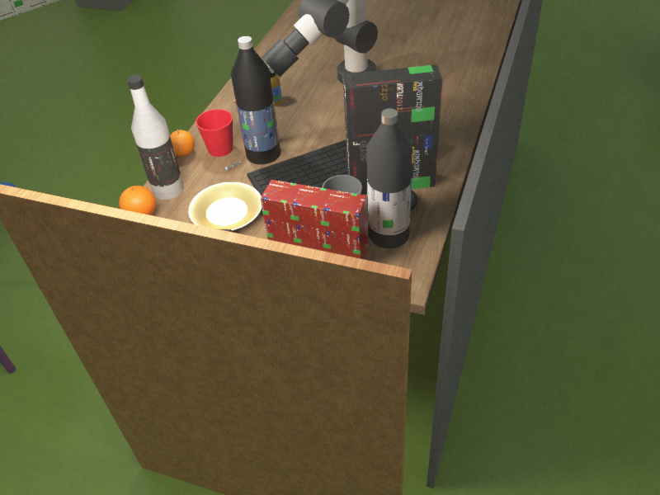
estimated depth of the box seen at (413, 116) = 1.39 meters
camera range gap the plate seen at (225, 206) over the bottle seen at (388, 183) = 0.25 meters
additional distance the spot at (484, 293) beyond the spot at (281, 162) = 0.67 meters
the spot at (432, 186) depth = 1.53 meters
